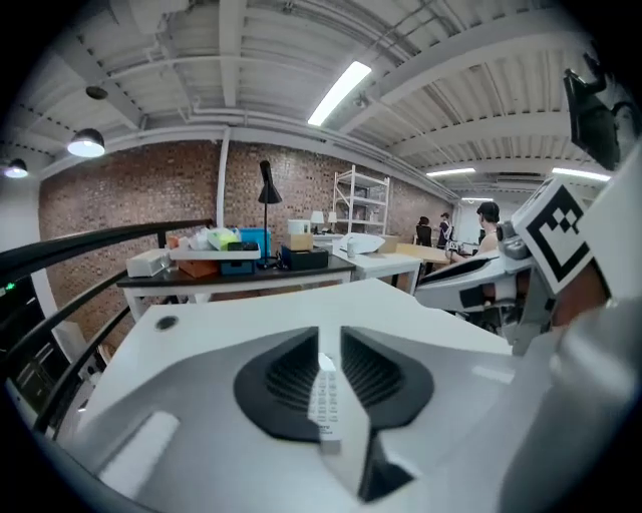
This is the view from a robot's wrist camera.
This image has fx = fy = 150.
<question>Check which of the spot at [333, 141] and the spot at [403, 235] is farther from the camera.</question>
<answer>the spot at [403, 235]</answer>
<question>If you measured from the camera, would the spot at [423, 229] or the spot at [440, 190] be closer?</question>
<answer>the spot at [423, 229]</answer>
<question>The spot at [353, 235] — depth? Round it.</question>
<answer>1.3 meters</answer>
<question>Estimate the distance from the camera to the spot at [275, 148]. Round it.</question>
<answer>2.3 meters</answer>
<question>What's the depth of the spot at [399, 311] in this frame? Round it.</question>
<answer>0.4 meters</answer>
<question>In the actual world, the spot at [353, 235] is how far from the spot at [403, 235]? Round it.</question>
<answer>3.5 meters</answer>
